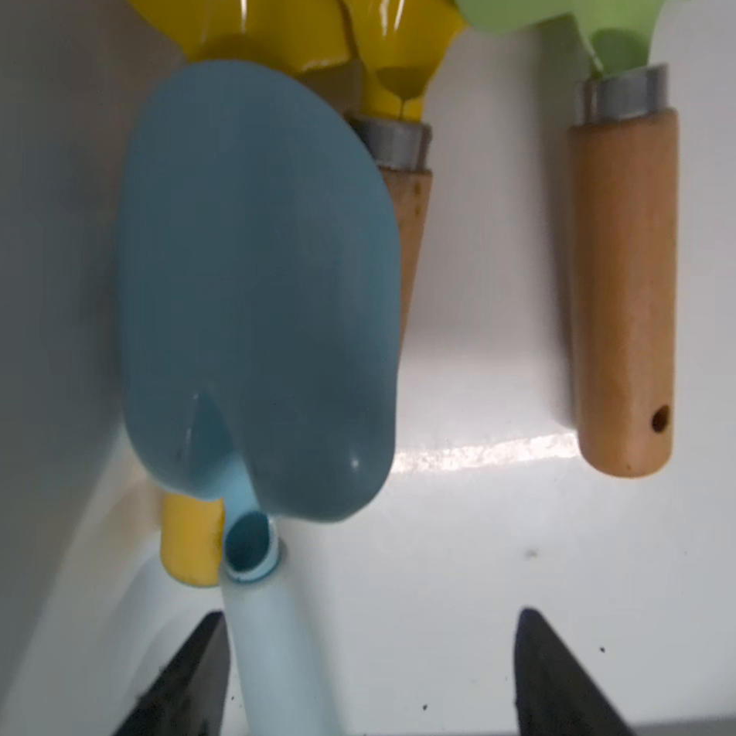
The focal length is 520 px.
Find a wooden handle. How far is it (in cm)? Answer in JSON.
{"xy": [624, 155], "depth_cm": 10.2}
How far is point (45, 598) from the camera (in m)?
0.10
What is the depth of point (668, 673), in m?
0.17
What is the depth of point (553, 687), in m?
0.07
